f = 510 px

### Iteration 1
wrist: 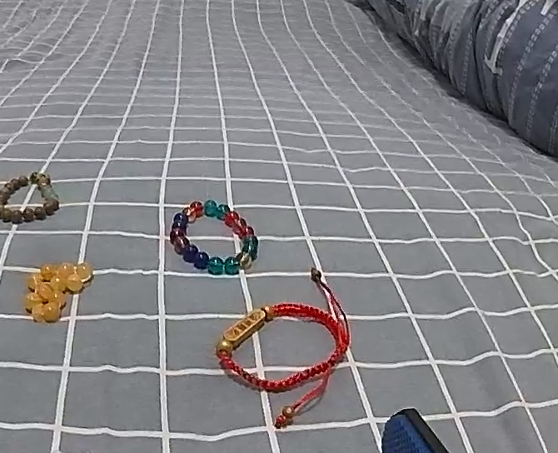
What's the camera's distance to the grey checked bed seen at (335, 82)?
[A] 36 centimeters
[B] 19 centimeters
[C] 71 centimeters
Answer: [C] 71 centimeters

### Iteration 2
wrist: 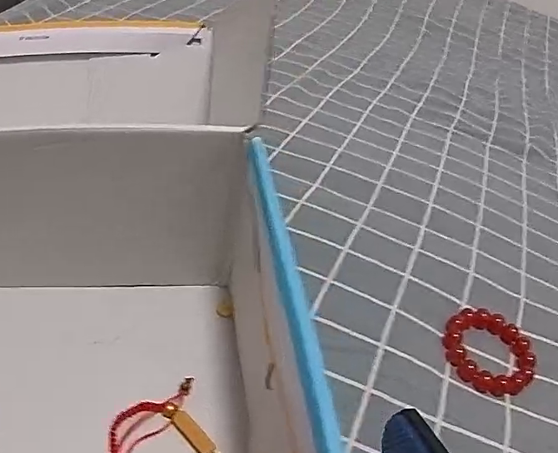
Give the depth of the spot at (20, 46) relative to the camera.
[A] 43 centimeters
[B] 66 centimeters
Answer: [A] 43 centimeters

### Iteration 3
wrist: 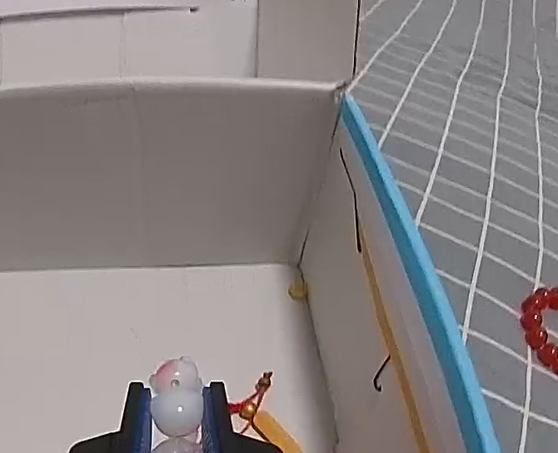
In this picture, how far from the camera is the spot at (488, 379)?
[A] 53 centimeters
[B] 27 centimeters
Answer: [B] 27 centimeters
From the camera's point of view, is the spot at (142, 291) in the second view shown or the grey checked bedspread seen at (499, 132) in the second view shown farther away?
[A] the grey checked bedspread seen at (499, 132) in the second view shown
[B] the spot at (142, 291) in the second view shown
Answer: [A] the grey checked bedspread seen at (499, 132) in the second view shown
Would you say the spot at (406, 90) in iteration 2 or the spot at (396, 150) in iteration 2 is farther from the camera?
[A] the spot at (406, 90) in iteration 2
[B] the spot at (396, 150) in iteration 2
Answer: [A] the spot at (406, 90) in iteration 2
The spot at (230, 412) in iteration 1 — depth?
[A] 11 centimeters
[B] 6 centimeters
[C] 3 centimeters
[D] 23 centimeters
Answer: [D] 23 centimeters
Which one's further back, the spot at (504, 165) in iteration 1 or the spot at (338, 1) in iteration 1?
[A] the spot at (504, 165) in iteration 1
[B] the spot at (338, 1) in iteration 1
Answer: [B] the spot at (338, 1) in iteration 1
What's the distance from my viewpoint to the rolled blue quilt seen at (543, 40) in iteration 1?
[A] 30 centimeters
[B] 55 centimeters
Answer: [B] 55 centimeters
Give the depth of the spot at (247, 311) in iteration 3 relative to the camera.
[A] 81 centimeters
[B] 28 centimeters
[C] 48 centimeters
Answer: [B] 28 centimeters
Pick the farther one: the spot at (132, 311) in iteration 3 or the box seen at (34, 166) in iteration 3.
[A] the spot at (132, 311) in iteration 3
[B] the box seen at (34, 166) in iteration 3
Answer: [A] the spot at (132, 311) in iteration 3
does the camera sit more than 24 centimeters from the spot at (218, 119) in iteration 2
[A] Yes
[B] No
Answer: [A] Yes
